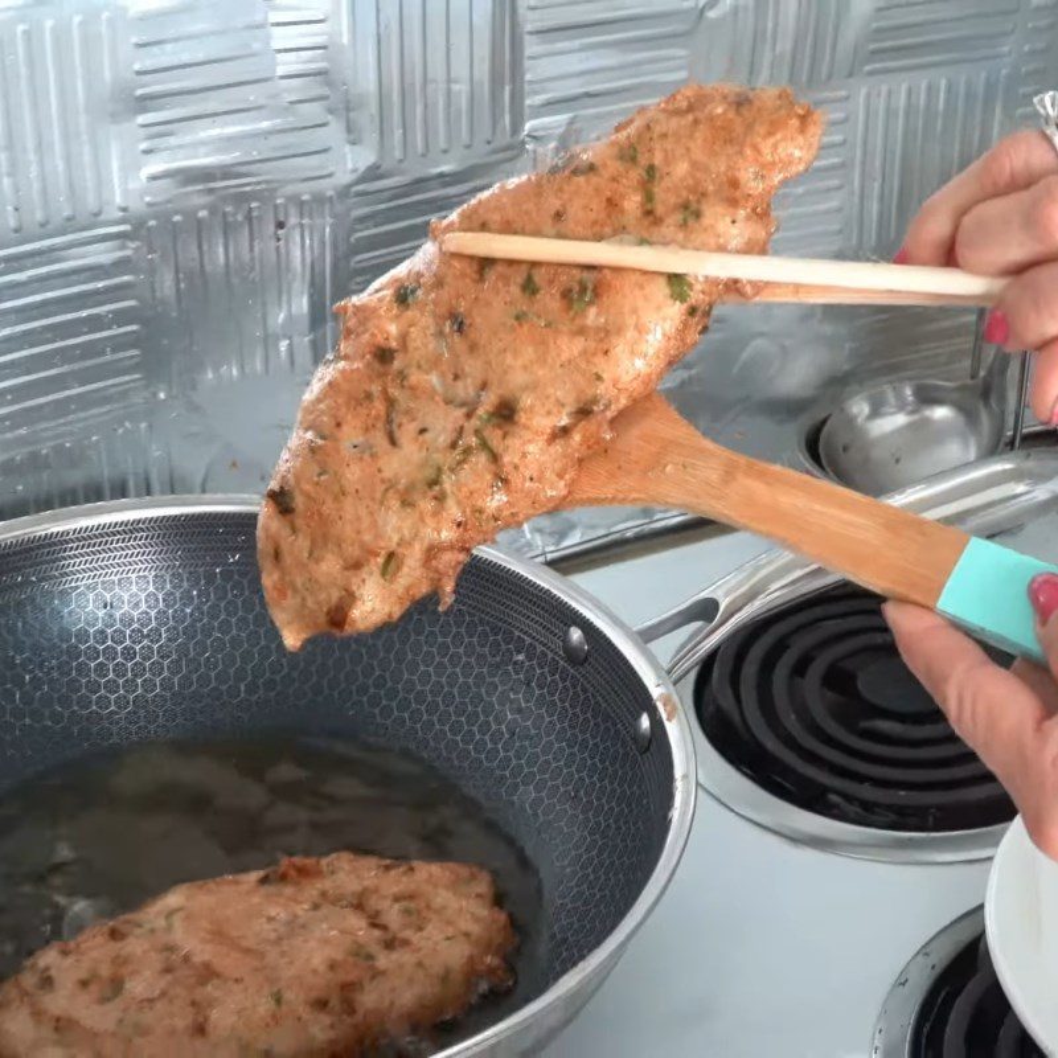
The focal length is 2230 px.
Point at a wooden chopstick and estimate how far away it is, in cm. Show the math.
Position in the image: (747, 267)
Edge pixels: (442, 240), (997, 295)
Size in the image = √((997 - 442)² + (295 - 240)²) = 558 px
Physical size ≈ 17.4 cm
Depth = focal length · physical size / size in the image = 2230 · 17.4 / 558 = 69.5 cm
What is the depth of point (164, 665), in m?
0.96
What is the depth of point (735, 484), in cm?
73.8
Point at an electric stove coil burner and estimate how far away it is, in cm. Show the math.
Position in the image: (840, 722)
Edge pixels: (721, 643), (999, 823)
Size in the image = √((999 - 721)² + (823 - 643)²) = 331 px
Physical size ≈ 13.8 cm
Depth = focal length · physical size / size in the image = 2230 · 13.8 / 331 = 93.0 cm
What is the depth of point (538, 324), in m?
0.70
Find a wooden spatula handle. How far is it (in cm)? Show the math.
Position in the image: (769, 503)
Edge pixels: (602, 451), (951, 566)
Size in the image = √((951 - 602)² + (566 - 451)²) = 367 px
Physical size ≈ 12.1 cm
Depth = focal length · physical size / size in the image = 2230 · 12.1 / 367 = 73.5 cm
